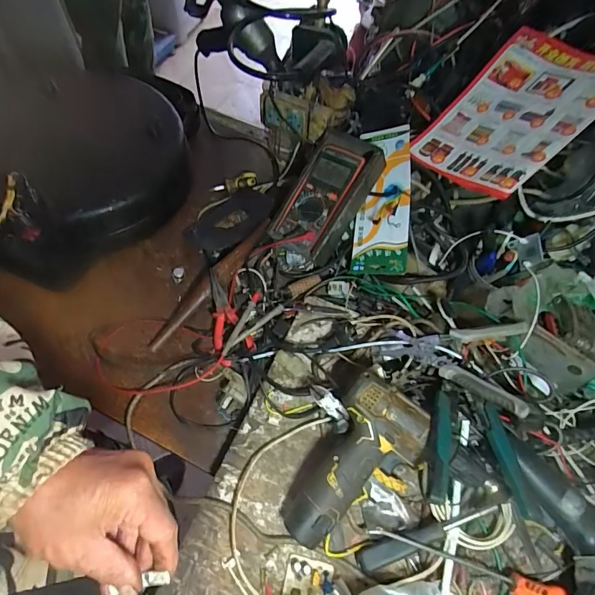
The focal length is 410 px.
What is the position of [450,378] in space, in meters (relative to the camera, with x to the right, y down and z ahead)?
(0.180, 0.095, 0.479)

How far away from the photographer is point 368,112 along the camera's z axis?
69.6cm

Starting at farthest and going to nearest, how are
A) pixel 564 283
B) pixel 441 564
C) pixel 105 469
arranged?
pixel 564 283 > pixel 441 564 > pixel 105 469

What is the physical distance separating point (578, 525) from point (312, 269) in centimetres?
46.2

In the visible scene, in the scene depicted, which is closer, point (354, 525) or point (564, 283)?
point (354, 525)

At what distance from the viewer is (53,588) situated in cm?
33.7

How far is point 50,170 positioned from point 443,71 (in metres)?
1.005

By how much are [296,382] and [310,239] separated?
8.93 inches

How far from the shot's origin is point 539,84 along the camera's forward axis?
61.4cm

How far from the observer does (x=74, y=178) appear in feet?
3.610

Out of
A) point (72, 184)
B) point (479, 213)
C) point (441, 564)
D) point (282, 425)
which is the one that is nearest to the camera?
point (441, 564)

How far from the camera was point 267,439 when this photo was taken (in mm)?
516

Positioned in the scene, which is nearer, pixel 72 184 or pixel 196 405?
pixel 196 405

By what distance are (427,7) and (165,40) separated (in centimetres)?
144.8

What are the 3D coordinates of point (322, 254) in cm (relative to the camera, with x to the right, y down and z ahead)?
(4.1, -6.9, 65.4)

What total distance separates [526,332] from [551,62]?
42.3 centimetres

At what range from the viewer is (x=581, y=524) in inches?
16.50

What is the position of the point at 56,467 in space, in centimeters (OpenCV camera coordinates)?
(-16.3, 11.5, 27.6)

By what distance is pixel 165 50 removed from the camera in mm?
1800

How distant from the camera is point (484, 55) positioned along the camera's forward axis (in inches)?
27.17

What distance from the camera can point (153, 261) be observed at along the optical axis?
66.9 centimetres

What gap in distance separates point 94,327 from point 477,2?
0.806 meters

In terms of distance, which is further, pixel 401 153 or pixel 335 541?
pixel 401 153
